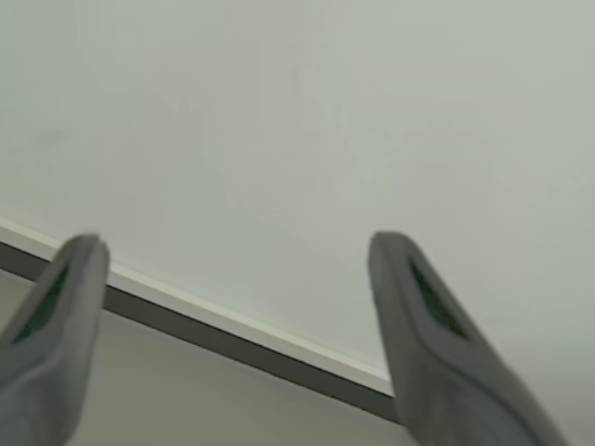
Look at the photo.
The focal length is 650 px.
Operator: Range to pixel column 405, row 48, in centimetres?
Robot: 62.2 cm or so.
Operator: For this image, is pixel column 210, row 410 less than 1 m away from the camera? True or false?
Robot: True.
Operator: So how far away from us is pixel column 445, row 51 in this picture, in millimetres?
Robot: I'd estimate 626 mm.
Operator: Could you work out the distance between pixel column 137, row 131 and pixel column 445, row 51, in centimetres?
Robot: 31.2 cm
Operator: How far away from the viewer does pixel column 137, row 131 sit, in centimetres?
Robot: Around 65.3 cm.
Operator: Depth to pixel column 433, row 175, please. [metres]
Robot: About 0.699 m from the camera.
